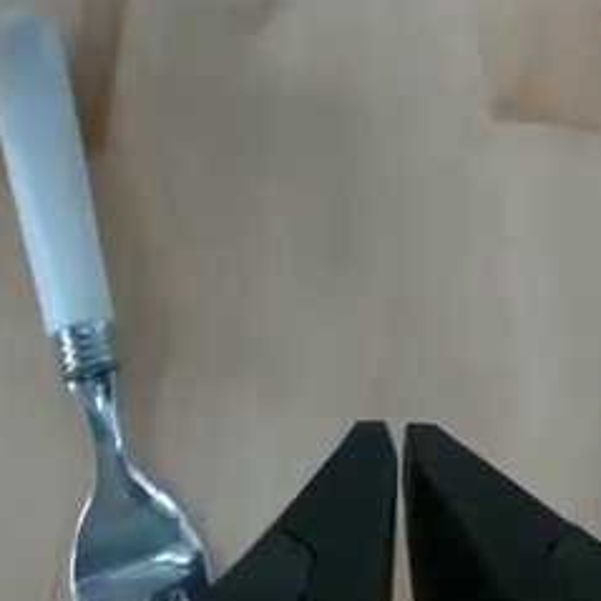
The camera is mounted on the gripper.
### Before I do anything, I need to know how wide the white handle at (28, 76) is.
approximately 1.5 cm

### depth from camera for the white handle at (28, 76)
approximately 18.5 cm

